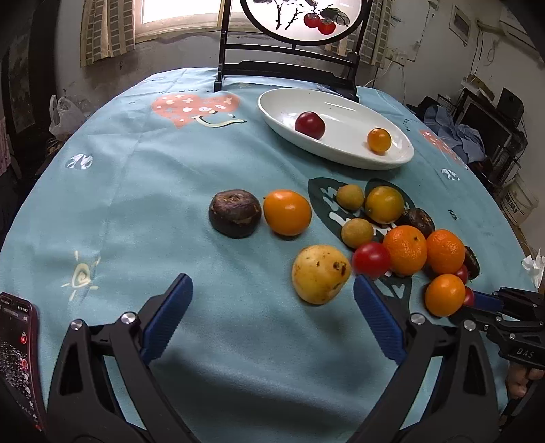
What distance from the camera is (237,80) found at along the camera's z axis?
45.4 cm

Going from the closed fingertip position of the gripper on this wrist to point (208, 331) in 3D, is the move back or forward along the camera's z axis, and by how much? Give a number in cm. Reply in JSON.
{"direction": "back", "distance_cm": 1.9}

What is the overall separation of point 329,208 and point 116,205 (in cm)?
20.4

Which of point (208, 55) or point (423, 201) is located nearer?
point (423, 201)

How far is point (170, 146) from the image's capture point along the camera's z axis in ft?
0.729

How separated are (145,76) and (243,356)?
1290 millimetres

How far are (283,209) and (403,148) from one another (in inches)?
10.24

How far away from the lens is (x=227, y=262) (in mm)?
146

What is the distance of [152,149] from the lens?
0.214 meters

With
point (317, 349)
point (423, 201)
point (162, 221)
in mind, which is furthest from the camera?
point (423, 201)

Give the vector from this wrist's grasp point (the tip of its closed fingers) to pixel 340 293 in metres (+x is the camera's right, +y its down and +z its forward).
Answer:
(0.050, 0.022, 0.010)

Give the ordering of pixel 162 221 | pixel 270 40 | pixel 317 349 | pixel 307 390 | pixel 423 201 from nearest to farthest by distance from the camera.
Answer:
pixel 307 390 < pixel 317 349 < pixel 162 221 < pixel 423 201 < pixel 270 40

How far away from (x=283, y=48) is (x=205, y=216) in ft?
1.539

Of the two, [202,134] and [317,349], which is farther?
[202,134]

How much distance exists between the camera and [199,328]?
0.111m

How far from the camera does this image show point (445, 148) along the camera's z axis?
1.278 ft

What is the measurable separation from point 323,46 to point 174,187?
1.141 meters

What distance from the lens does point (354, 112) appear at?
36.4 centimetres

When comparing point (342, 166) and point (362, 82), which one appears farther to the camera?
point (362, 82)

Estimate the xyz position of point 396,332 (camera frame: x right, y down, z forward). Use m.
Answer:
(0.048, 0.045, 0.061)

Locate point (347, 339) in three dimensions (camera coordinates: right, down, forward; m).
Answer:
(0.051, 0.083, 0.117)

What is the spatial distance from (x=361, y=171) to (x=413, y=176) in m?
0.113

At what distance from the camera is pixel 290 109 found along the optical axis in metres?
0.335

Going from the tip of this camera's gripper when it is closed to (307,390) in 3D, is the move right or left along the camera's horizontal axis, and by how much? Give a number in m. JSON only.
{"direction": "right", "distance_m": 0.021}

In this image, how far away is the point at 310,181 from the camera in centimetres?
21.1

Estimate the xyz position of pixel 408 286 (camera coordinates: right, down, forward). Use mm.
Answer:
(119, 61, 147)

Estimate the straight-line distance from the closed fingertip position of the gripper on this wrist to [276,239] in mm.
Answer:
38
